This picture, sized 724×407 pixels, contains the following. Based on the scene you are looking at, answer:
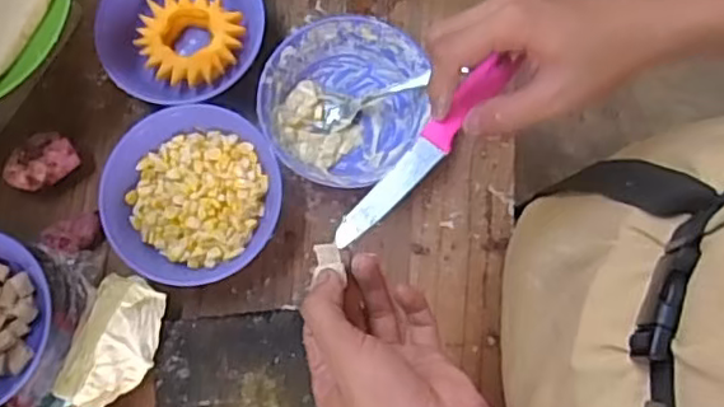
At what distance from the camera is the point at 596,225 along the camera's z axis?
45.7 centimetres

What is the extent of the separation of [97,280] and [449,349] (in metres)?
0.300

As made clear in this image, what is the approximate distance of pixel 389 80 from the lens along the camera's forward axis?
0.678m

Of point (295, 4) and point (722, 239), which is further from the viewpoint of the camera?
point (295, 4)

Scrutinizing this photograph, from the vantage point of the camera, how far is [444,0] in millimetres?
726

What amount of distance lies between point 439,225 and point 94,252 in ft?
0.973

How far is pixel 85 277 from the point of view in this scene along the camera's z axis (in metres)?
0.622

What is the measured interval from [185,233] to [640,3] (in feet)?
1.287

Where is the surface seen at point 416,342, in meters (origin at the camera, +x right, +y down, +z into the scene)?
(0.030, 0.081, 0.456)

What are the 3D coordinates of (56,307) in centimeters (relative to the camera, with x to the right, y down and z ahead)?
(-25.9, 8.7, 62.3)

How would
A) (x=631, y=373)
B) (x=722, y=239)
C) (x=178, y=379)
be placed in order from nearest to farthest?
(x=722, y=239) → (x=631, y=373) → (x=178, y=379)

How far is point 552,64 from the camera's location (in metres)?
0.423

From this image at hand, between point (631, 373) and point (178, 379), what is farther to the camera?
point (178, 379)

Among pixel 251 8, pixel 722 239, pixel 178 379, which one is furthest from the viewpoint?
pixel 251 8

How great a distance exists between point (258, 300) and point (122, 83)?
0.736 feet

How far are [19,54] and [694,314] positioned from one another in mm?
514

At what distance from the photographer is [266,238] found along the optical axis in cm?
63.0

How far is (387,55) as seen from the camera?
0.673 metres

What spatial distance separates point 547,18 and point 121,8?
40.4cm

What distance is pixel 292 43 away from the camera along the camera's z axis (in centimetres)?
65.2

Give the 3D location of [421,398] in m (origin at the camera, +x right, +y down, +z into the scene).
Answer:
(0.028, 0.095, 0.383)

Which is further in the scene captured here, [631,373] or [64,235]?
[64,235]

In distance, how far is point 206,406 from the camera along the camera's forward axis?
60.9 cm
